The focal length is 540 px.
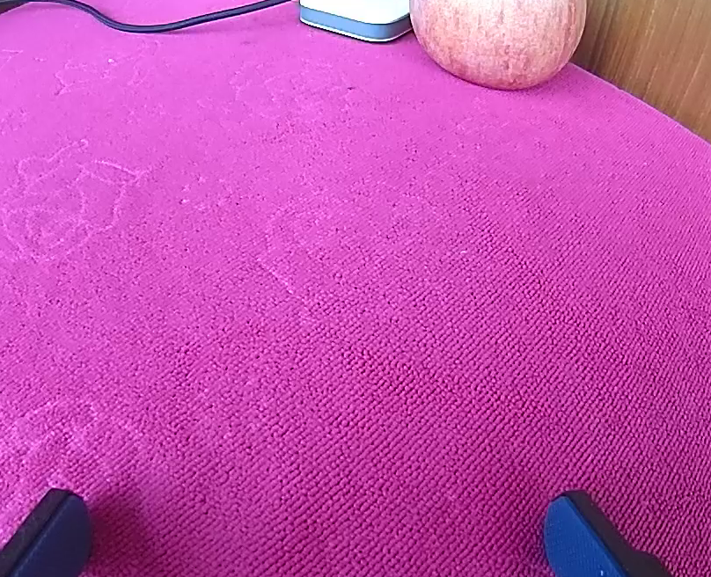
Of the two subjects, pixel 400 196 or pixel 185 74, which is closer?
pixel 400 196

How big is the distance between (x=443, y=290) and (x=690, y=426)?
0.275 feet

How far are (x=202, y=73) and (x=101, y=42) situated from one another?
0.295 ft

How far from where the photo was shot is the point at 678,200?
0.197 metres

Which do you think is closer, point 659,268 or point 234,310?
point 234,310

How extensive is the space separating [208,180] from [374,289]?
0.243 feet

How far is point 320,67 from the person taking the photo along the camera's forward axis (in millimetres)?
243

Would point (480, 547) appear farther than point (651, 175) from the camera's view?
No

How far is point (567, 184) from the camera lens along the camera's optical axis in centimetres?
19.4

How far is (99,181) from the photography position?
181 millimetres

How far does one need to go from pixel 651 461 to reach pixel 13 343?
0.179 metres

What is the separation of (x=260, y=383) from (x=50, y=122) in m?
0.170

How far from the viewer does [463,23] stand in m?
0.211

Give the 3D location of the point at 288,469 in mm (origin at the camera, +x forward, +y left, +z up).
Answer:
(117, 15, -41)

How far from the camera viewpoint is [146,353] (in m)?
0.135

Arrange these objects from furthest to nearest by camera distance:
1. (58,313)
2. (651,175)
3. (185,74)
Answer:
1. (185,74)
2. (651,175)
3. (58,313)

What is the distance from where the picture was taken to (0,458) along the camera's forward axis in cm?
11.0

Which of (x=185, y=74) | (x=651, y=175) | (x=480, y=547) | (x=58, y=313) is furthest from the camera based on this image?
(x=185, y=74)

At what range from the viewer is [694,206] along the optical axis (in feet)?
0.644

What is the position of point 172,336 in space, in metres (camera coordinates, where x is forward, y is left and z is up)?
(0.138, 0.049, -0.012)

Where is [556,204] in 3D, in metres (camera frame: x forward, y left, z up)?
(0.185, -0.072, 0.031)

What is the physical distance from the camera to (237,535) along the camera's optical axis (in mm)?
106

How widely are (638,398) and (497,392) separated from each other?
1.71 inches
